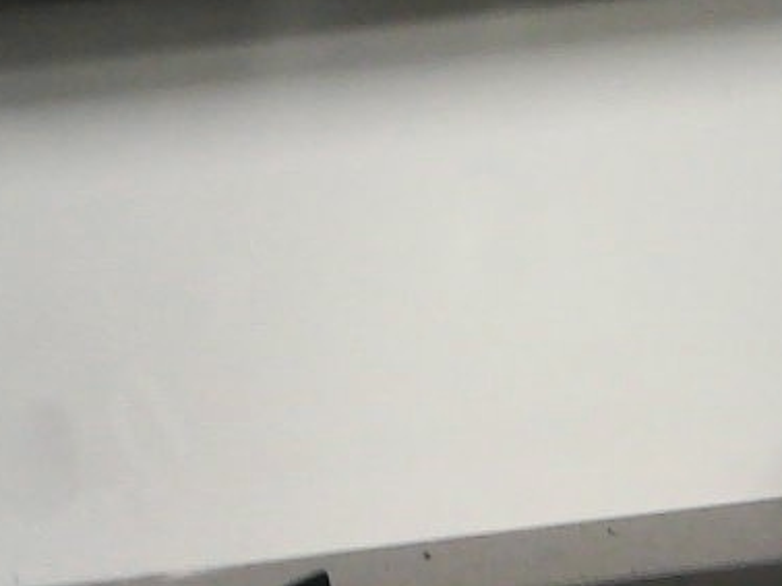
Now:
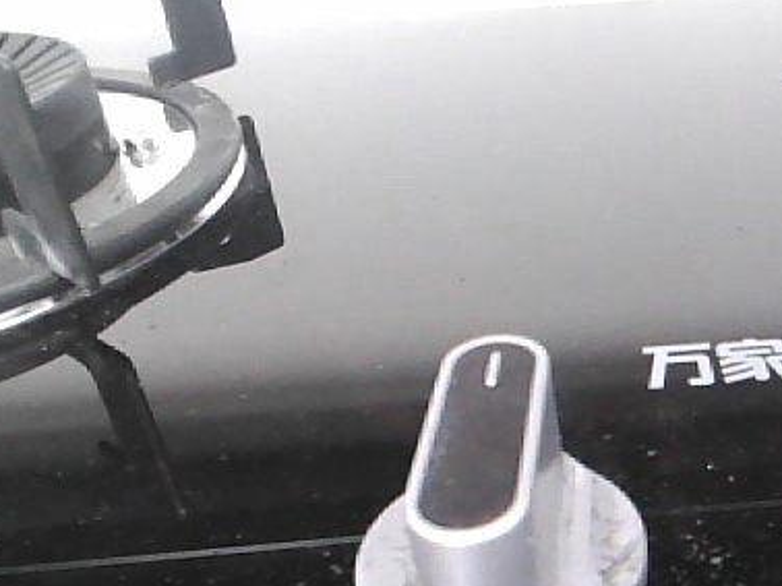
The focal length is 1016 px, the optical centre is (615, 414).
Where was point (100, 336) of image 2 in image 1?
out of view
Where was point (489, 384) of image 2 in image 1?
out of view
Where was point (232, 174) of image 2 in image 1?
out of view
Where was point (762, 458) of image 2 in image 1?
out of view
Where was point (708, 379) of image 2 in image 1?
out of view
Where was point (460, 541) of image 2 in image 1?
out of view
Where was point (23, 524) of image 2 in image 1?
out of view
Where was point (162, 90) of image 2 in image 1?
out of view
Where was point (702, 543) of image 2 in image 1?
out of view
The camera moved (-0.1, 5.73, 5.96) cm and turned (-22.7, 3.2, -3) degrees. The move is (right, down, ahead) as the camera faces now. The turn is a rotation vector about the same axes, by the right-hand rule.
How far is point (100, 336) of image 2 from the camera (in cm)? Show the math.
Match in image 1: out of view, so can't triangulate
Estimated depth ≈ 24.5 cm
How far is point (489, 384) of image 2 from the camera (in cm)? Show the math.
Match in image 1: out of view, so can't triangulate
Estimated depth ≈ 15.3 cm
